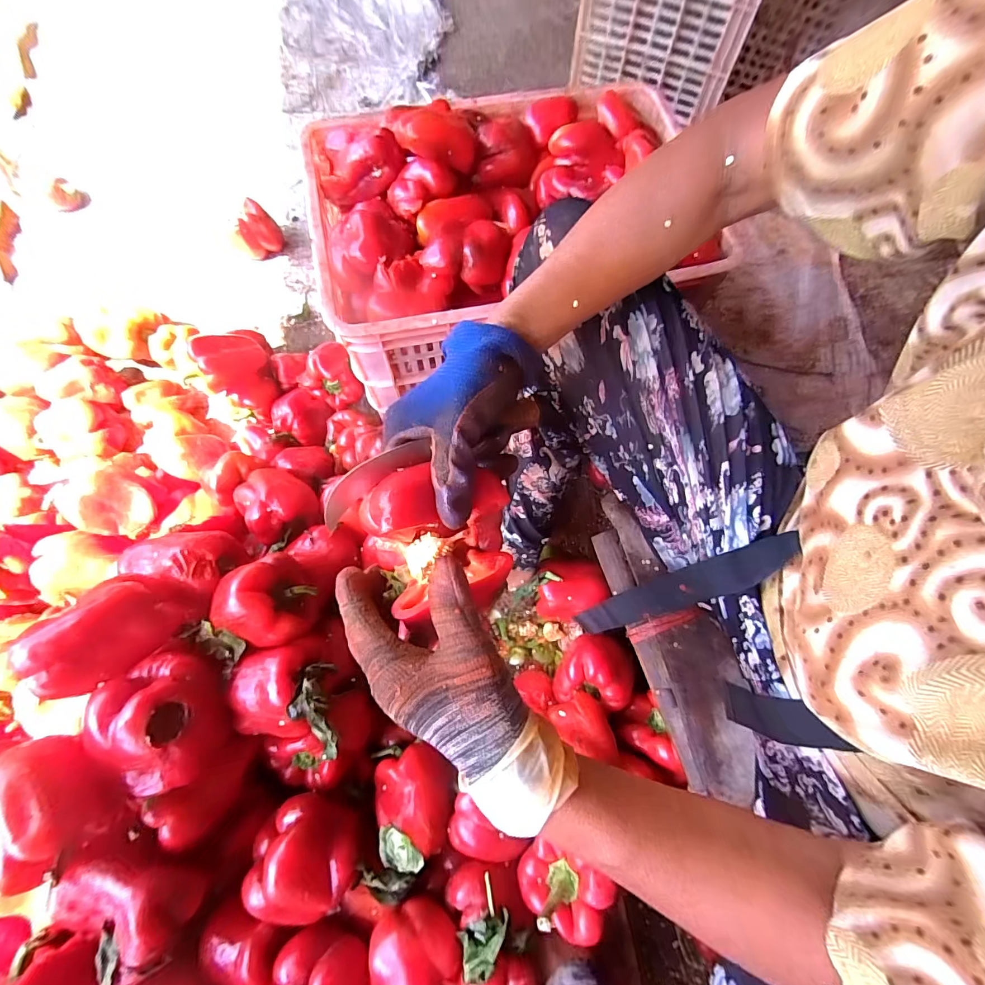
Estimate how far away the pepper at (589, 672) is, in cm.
54.5
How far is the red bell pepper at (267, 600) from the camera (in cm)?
44.8
